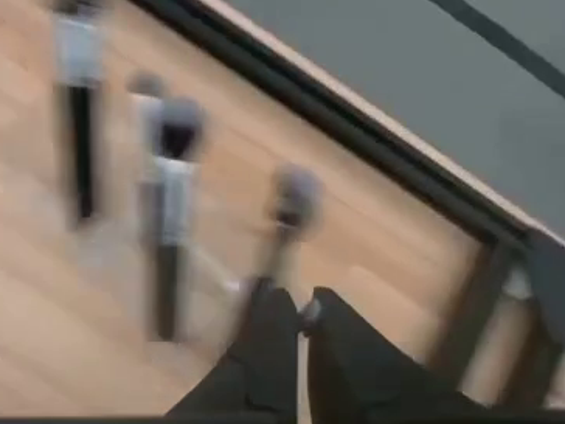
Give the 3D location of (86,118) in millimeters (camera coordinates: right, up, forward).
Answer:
(-92, 44, 231)

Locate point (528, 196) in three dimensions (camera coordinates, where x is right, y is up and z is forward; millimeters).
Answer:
(656, 41, 1393)

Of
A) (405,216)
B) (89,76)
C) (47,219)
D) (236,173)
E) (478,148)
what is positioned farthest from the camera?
(478,148)

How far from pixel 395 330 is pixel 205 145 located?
173 millimetres

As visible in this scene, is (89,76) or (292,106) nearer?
(89,76)

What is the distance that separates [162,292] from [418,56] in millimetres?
1304

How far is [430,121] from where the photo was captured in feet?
4.459

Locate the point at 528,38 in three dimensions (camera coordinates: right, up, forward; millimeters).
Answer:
(715, 507, 1529)

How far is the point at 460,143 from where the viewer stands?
137.0 centimetres

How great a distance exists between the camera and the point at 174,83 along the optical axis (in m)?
0.329

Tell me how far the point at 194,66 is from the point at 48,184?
12.2 cm

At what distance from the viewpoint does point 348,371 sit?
0.070 meters

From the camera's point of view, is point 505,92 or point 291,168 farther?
point 505,92

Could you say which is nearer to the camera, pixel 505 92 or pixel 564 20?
pixel 505 92

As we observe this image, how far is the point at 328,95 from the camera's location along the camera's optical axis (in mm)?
337

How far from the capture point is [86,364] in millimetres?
276

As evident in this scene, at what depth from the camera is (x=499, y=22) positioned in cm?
151.1

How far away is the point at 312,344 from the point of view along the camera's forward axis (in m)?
0.086

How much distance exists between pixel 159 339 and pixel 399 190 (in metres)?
0.190

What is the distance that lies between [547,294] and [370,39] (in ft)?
3.781

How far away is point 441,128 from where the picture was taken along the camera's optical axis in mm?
1366

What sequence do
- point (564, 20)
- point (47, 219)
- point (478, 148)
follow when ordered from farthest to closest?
point (564, 20) > point (478, 148) > point (47, 219)
